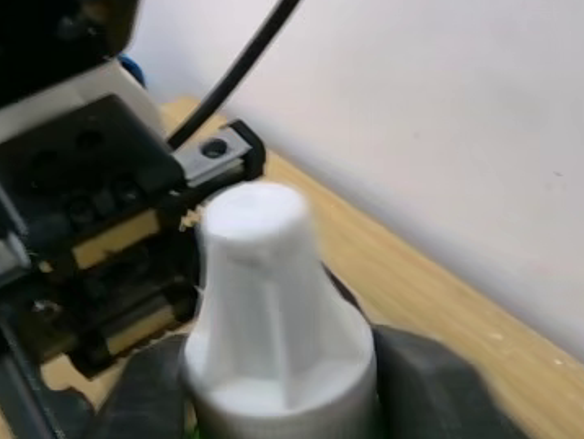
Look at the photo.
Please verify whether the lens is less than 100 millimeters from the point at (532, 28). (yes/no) no
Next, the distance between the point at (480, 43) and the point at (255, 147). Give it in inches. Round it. Close to 7 inches.
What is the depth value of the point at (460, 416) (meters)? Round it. Approximately 0.07 meters.
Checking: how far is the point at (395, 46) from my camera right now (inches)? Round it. The point at (395, 46) sits about 13 inches away.
